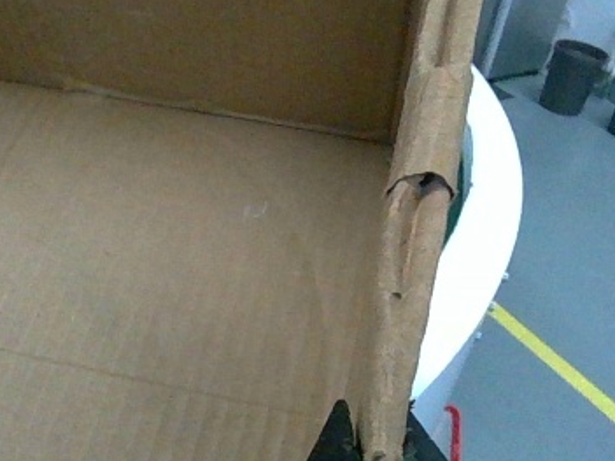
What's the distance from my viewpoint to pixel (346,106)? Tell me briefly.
Pixel (346,106) sits 337 mm from the camera.
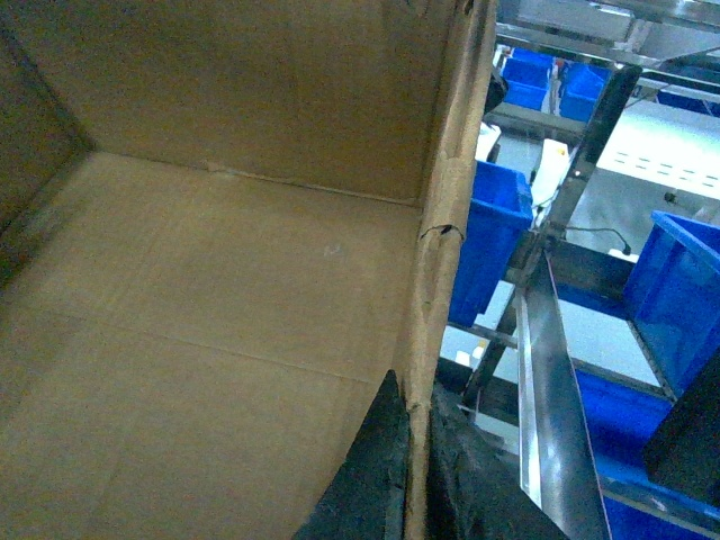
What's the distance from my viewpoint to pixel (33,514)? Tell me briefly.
Pixel (33,514) sits 228 mm from the camera.
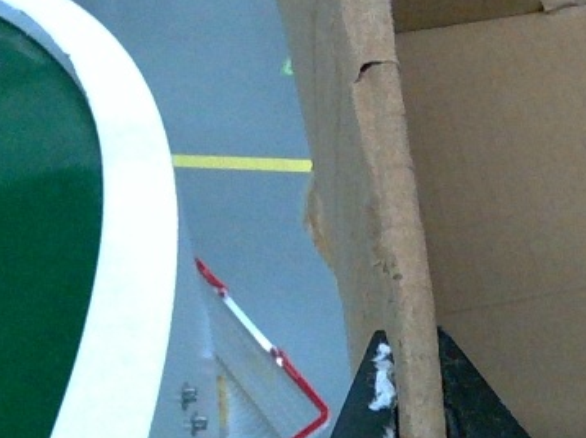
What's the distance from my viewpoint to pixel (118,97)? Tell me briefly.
Pixel (118,97) sits 751 mm from the camera.
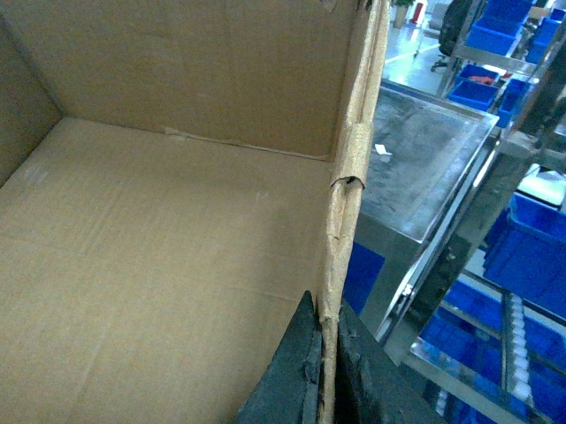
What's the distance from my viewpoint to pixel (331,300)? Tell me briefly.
Pixel (331,300) sits 86 mm from the camera.
